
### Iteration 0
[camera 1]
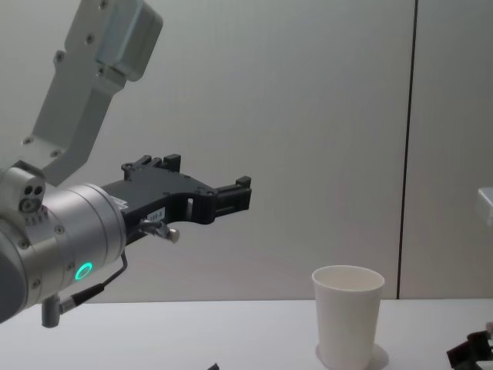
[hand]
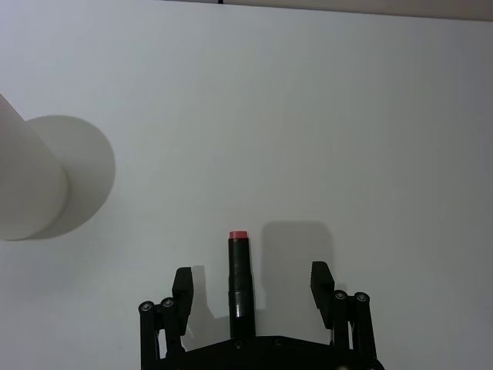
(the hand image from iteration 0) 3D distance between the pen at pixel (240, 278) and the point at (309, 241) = 6.0 centimetres

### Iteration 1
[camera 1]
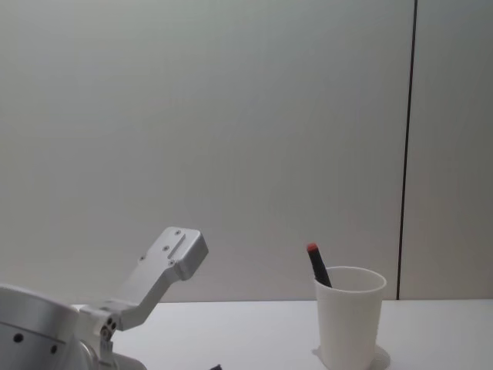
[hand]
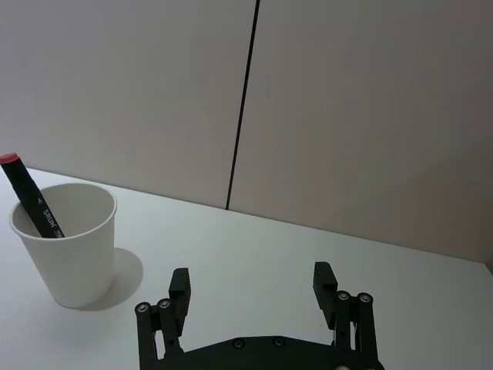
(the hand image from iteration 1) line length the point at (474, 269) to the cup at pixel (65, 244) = 57.3 centimetres
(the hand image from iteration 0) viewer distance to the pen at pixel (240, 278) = 19.3 centimetres
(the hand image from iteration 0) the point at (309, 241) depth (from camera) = 22.1 centimetres
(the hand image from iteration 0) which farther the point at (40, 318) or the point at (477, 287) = the point at (477, 287)
